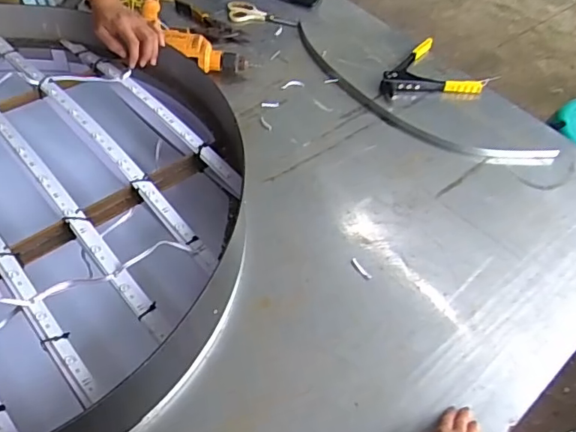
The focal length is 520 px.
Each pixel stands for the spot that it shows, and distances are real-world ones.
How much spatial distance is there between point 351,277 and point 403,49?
2.478ft

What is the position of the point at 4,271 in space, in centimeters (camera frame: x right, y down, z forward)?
(-38.9, 7.6, 71.6)

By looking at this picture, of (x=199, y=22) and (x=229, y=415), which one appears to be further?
(x=199, y=22)

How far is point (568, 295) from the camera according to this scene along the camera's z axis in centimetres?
89.4

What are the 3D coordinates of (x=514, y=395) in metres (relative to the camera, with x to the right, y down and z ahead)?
(0.338, 0.268, 0.770)

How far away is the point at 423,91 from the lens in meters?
1.28

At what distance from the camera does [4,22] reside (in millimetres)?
1091

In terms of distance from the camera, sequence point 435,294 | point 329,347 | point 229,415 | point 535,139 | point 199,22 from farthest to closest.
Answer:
point 199,22
point 535,139
point 435,294
point 329,347
point 229,415

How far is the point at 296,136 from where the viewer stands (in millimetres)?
1121

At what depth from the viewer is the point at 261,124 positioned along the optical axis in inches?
44.75

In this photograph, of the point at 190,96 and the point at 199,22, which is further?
the point at 199,22

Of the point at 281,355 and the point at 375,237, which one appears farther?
the point at 375,237

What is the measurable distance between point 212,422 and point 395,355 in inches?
11.61

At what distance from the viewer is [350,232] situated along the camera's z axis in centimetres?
96.5

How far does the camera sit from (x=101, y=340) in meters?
0.77

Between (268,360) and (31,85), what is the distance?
67.9cm

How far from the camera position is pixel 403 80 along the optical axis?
1269mm

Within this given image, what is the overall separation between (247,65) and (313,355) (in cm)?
71.5

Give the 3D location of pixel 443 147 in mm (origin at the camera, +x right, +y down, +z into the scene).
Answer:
(336, -148, 1118)

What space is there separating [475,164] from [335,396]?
630mm

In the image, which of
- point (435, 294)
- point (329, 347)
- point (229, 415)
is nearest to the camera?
point (229, 415)

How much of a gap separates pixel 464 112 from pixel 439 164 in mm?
240

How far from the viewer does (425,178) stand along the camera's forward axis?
105.7 cm
